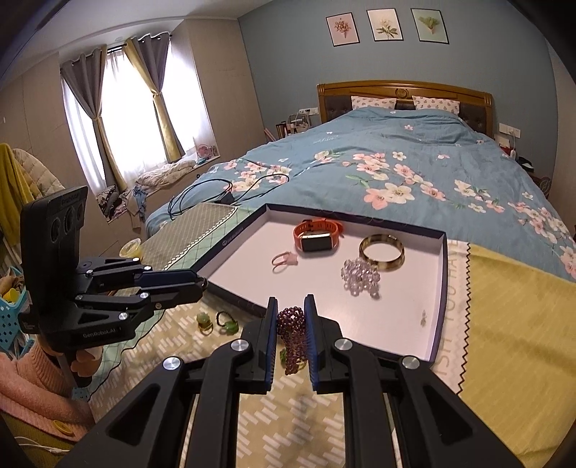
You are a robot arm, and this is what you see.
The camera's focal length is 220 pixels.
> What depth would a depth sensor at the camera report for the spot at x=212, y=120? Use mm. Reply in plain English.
Close to 2073 millimeters.
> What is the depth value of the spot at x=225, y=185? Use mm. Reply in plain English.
Roughly 870 millimeters from the viewpoint.
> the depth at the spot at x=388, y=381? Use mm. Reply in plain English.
Estimated at 62 millimeters.
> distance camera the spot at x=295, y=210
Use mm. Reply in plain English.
It's roughly 360 millimeters from the lens.
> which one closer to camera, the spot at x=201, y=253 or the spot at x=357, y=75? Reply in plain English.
The nearer one is the spot at x=201, y=253.
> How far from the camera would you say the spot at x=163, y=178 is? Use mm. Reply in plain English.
Depth: 1855 millimeters.
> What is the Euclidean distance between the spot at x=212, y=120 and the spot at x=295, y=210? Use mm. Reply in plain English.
It comes to 2368 millimeters.
